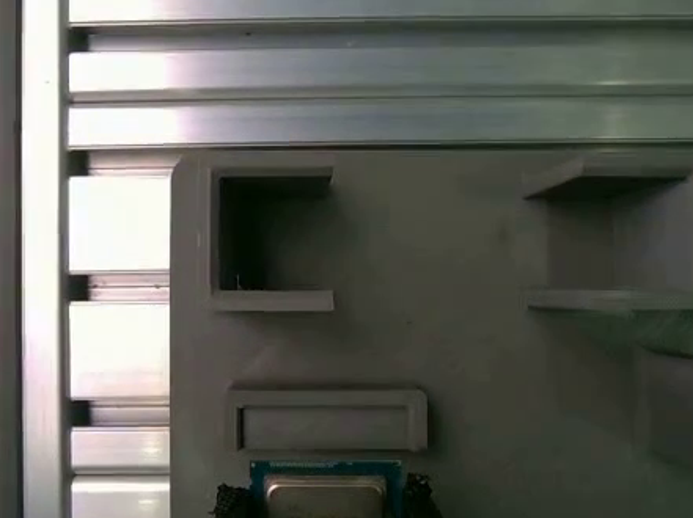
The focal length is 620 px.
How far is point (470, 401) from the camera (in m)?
0.189
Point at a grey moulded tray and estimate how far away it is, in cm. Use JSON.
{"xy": [629, 218], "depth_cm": 17.8}
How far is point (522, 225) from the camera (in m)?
0.190
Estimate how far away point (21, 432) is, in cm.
20.1
